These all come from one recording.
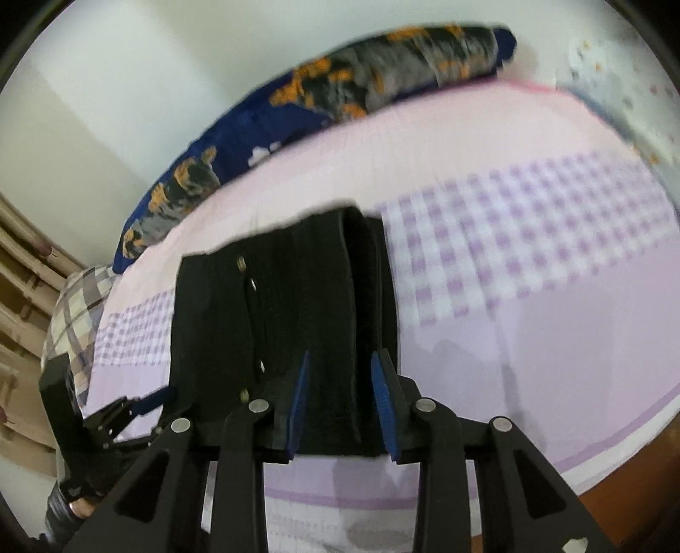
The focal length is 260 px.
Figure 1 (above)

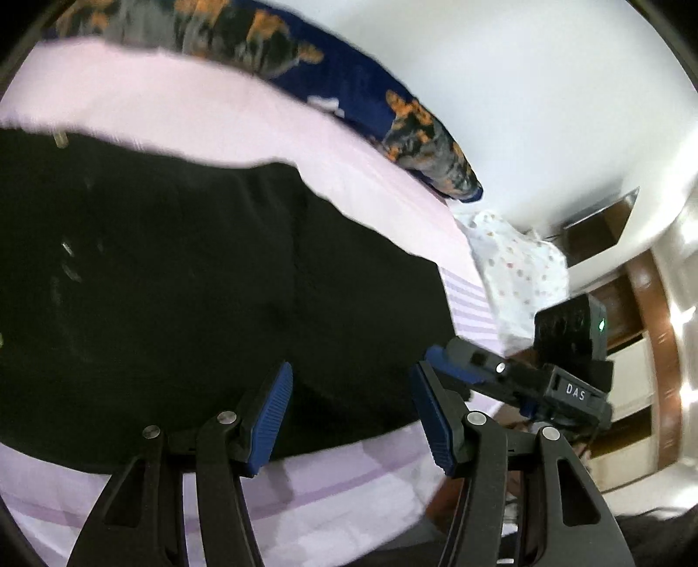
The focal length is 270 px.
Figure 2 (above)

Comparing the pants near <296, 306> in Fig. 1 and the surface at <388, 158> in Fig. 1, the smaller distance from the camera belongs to the pants near <296, 306> in Fig. 1.
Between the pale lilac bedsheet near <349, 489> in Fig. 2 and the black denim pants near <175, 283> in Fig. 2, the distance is 183 mm.
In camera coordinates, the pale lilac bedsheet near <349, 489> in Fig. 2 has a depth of 163 mm.
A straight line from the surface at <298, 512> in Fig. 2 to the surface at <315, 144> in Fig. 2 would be 391 mm long.
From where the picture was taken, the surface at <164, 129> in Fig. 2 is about 160 mm away.
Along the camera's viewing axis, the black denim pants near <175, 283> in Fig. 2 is 132 mm out.
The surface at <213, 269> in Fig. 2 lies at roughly 155 mm from the camera.
